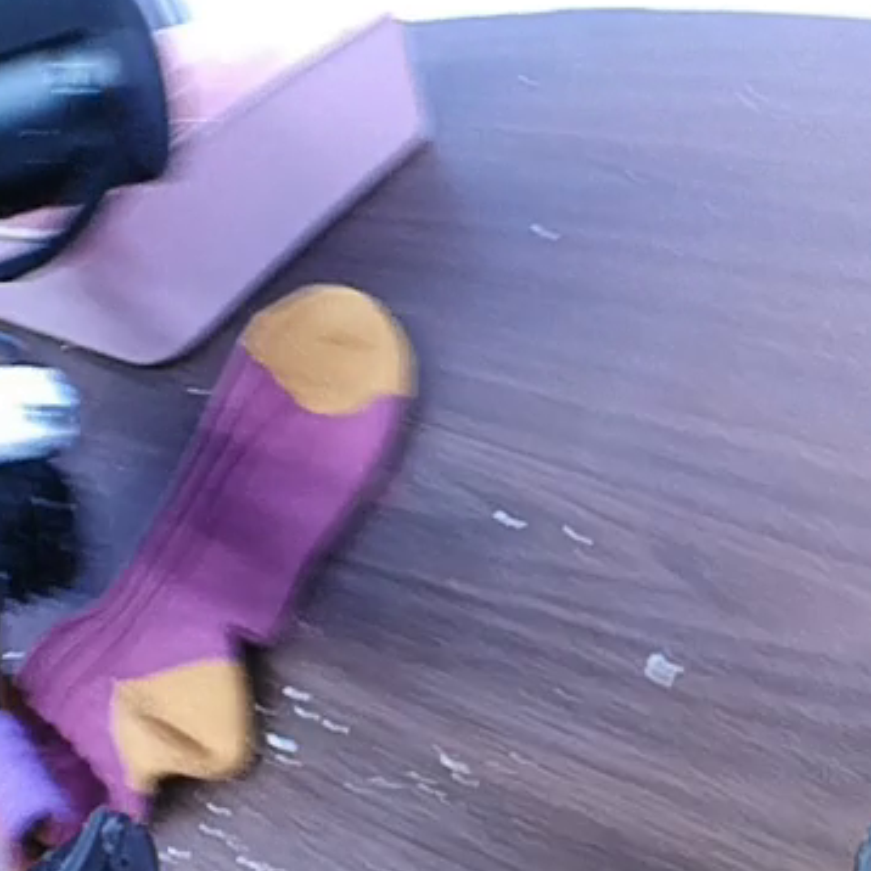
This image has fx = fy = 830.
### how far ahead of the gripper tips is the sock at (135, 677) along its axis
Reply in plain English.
Along where the gripper points, the separation between its tips and the sock at (135, 677) is 0.105m.

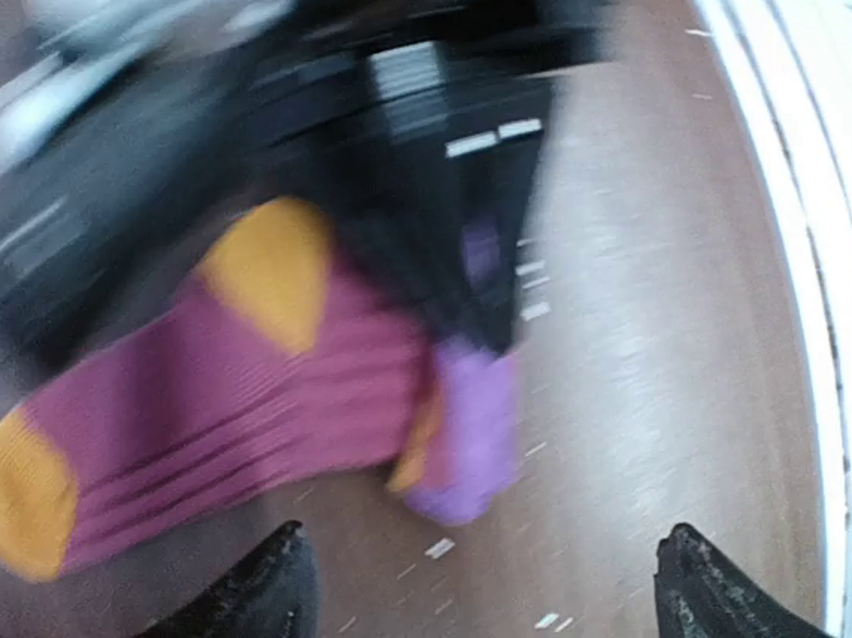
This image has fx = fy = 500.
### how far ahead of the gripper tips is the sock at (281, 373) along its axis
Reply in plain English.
Along where the gripper points, the separation between its tips and the sock at (281, 373) is 0.065m.

